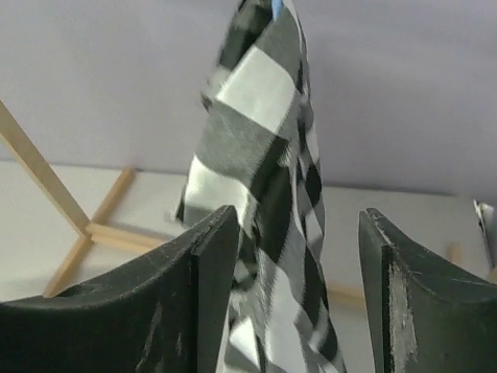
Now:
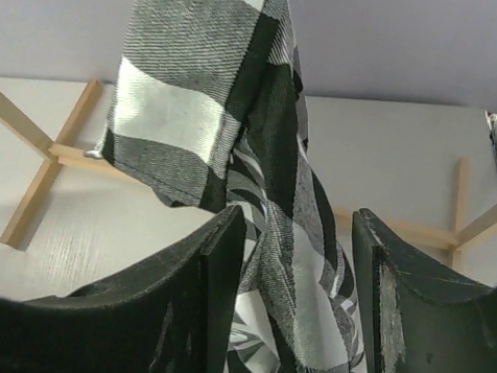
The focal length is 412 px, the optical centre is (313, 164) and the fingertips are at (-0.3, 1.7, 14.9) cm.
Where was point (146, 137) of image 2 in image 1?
[204, 207]
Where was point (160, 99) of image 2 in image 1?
[213, 184]
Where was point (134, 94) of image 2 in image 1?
[198, 179]
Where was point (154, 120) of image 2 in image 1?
[209, 196]
